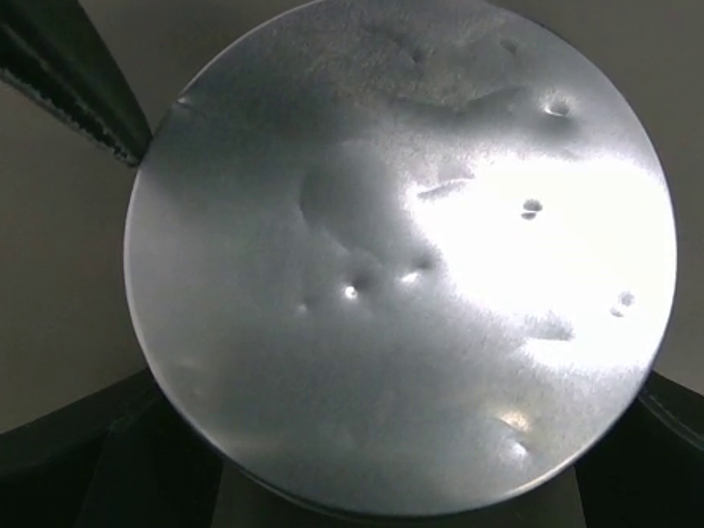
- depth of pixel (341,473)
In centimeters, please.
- Somewhere near 8.2 cm.
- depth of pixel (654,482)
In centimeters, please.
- Somewhere near 8.8 cm.
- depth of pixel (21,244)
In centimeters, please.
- Somewhere near 16.6 cm.
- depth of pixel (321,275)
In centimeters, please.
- Somewhere near 8.9 cm.
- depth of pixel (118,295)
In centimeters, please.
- Somewhere near 16.1 cm.
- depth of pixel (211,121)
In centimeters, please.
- Somewhere near 9.6 cm.
